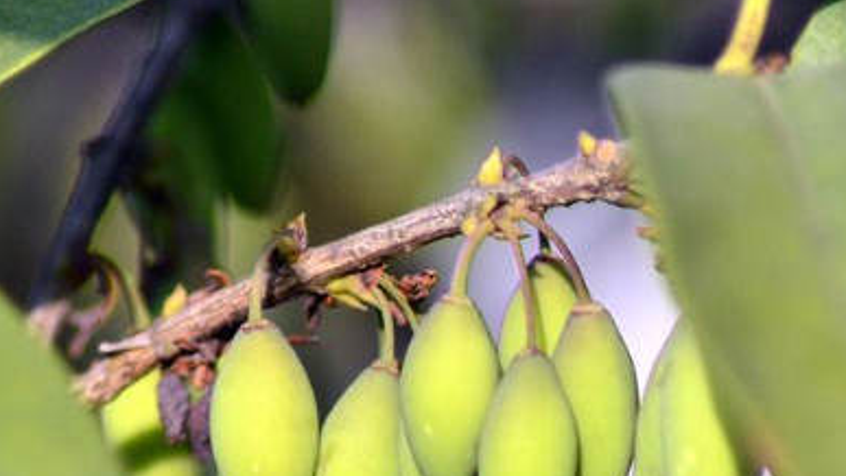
**how far is the yellow-green fruit at 702,459 from the cluster of green fruit at 440,448 in real life
Round it.**
2 centimeters

**What depth does the camera see the cluster of green fruit at 440,448 at? Round it.**
23 centimeters

**Estimate depth: the yellow-green fruit at 702,459. Round it.**
22 centimeters

